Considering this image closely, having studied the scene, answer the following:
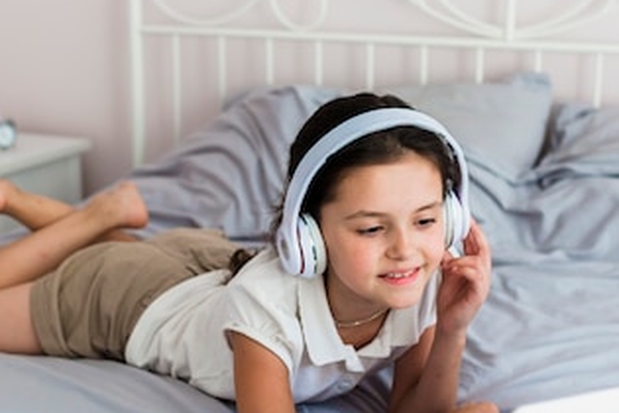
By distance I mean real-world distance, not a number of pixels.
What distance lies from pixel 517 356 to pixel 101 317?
596mm

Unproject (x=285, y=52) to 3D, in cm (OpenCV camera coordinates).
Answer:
(-5, -35, 250)

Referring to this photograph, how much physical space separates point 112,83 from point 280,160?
31.2 inches

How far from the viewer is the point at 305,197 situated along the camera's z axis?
122 cm

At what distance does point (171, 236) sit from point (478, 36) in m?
0.90

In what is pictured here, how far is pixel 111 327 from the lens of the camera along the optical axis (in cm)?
156

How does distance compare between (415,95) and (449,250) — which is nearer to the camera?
(449,250)

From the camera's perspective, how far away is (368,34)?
242 centimetres

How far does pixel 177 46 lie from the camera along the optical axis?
260cm

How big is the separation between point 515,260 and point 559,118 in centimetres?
46

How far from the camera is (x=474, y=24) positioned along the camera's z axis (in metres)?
2.32

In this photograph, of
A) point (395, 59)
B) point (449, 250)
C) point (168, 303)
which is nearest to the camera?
point (449, 250)

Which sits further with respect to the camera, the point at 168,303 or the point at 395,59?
the point at 395,59

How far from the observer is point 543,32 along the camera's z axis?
7.44 feet

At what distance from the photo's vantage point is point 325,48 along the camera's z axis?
2.46 m

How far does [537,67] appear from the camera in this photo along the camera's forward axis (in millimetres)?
2283

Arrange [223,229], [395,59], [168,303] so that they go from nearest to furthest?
[168,303], [223,229], [395,59]

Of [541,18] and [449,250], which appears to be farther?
[541,18]

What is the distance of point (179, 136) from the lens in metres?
2.65

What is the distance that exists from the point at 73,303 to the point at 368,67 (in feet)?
3.40

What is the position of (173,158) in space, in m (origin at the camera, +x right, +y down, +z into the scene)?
(-0.28, -0.10, 2.25)

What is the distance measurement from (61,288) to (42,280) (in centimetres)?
5

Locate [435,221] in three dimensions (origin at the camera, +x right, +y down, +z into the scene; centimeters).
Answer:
(14, 2, 122)
